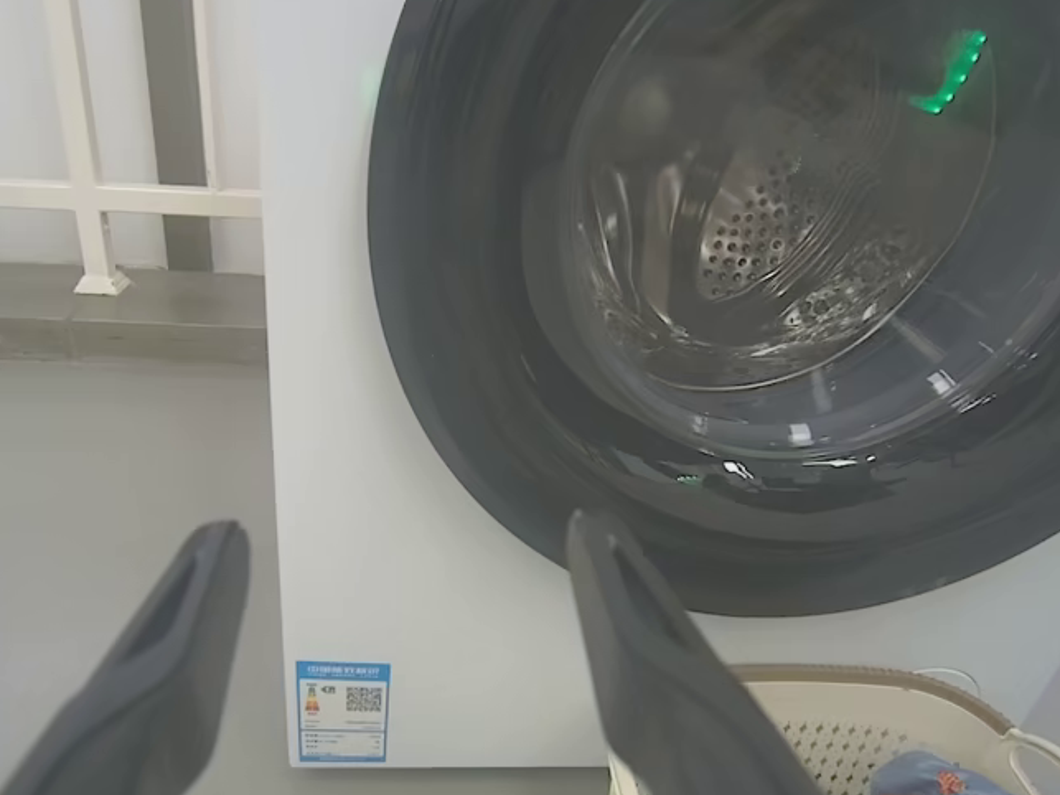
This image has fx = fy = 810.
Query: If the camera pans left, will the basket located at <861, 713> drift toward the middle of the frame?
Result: No
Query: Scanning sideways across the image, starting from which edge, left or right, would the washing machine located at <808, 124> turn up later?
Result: Left
